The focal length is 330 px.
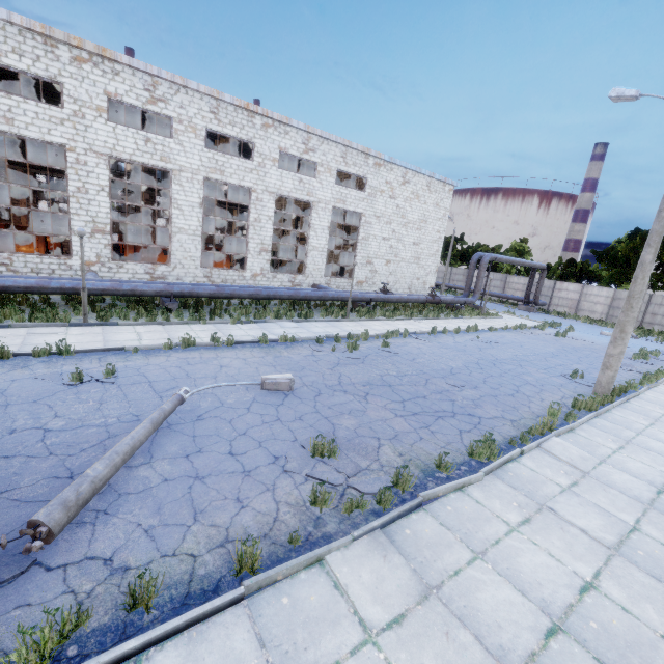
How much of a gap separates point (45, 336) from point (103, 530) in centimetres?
924

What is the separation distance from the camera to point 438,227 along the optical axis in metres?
31.1

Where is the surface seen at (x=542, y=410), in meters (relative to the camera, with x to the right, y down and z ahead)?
(6.32, 2.36, 9.98)

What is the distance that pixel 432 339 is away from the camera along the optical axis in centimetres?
1733

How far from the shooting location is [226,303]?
18.8 m

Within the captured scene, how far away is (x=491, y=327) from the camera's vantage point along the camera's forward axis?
21.8m

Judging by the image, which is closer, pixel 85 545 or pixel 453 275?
pixel 85 545

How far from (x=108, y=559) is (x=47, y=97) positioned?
99.7ft

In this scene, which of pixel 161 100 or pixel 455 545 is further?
pixel 161 100

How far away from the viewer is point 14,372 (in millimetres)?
8008

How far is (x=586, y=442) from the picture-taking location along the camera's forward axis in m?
8.33

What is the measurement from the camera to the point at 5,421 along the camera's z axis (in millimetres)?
6148

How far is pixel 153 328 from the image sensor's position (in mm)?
12977

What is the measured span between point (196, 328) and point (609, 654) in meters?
13.8

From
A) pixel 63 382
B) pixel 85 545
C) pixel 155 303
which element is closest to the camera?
pixel 85 545

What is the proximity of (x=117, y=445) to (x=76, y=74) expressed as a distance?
1830 cm

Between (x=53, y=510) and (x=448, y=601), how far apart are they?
488 centimetres

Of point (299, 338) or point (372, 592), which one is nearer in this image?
point (372, 592)

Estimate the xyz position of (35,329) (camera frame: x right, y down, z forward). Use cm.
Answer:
(-988, -9, 1107)

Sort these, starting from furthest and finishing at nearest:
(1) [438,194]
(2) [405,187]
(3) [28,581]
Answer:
(1) [438,194]
(2) [405,187]
(3) [28,581]

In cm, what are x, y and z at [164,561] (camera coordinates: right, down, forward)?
(-200, 274, 395)

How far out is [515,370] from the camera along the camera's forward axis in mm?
13703

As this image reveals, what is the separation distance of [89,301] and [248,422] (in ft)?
40.7
